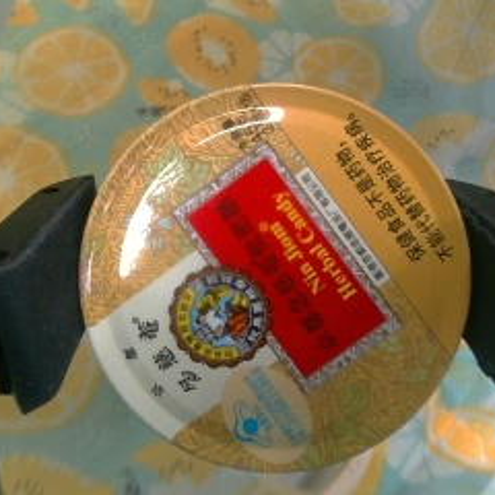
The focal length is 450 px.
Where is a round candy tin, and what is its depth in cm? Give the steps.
Pixel: (277, 252)
Edge pixels: (138, 140), (412, 414)
Span in the image = √((412 − 138)² + (414 − 140)²) = 387 px
True span ≈ 6.4 cm
Depth = focal length × true span / span in the image = 450 × 6.4 / 387 = 7.4 cm
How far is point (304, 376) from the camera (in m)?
0.073
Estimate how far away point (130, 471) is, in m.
0.158
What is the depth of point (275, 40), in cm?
23.4
